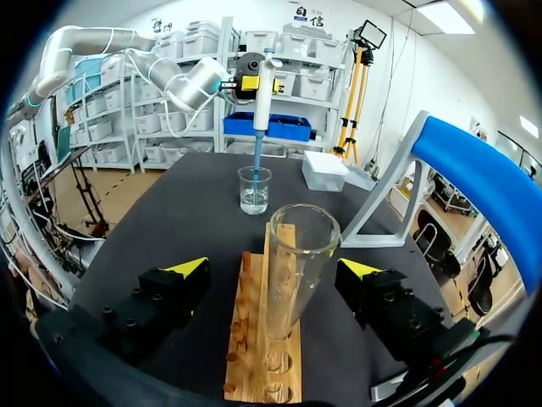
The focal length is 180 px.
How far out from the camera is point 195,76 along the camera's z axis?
37.4cm

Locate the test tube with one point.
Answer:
[298, 281]

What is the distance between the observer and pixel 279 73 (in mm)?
1261

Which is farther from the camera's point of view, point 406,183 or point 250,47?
point 406,183

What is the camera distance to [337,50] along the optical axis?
115.2 centimetres

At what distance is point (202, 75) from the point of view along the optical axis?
0.38 metres

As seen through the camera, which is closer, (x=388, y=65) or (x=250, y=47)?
(x=250, y=47)

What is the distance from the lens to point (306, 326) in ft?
0.61

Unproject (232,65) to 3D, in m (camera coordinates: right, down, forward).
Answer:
(-0.437, -1.374, 1.446)

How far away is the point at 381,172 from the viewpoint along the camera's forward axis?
2.45 m

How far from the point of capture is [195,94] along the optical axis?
15.77 inches

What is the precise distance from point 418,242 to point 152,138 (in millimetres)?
3060

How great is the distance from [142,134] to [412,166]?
4007 mm

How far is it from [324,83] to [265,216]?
4.903ft

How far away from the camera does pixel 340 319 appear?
0.19 m

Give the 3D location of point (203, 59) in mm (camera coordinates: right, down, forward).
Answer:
(-201, -392, 363)

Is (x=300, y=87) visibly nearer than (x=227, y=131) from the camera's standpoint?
Yes

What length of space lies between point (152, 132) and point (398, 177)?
2279 mm
